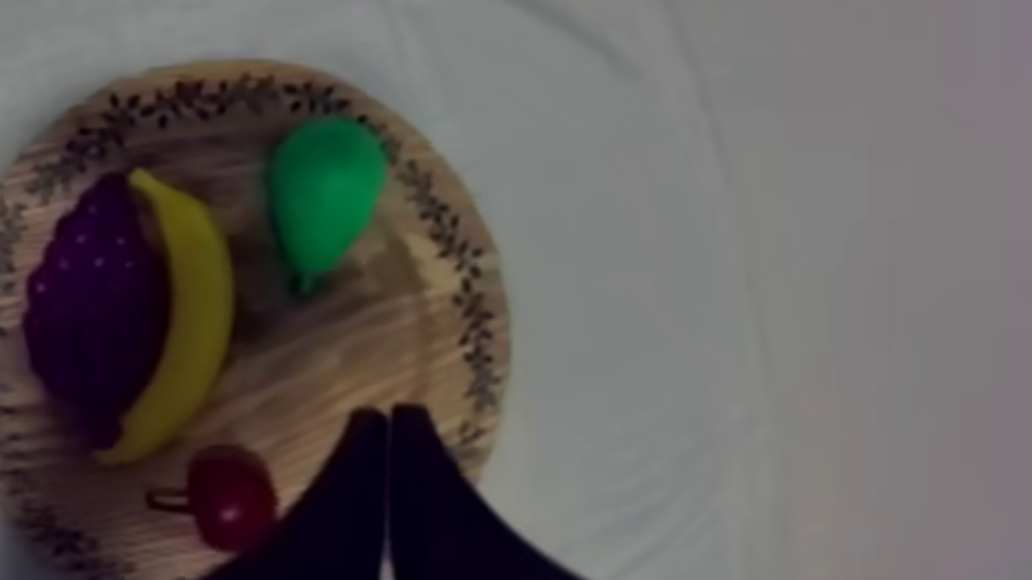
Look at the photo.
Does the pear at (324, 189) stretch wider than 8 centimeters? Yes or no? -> No.
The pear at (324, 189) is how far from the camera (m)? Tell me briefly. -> The depth of the pear at (324, 189) is 0.342 meters.
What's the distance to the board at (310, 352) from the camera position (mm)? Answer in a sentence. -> The z-distance from the camera to the board at (310, 352) is 393 millimeters.
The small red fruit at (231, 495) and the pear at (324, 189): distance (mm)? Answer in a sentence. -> Taking depth into account, the small red fruit at (231, 495) and the pear at (324, 189) are 154 millimeters apart.
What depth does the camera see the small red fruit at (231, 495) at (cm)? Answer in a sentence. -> The range from the camera to the small red fruit at (231, 495) is 33.3 centimeters.
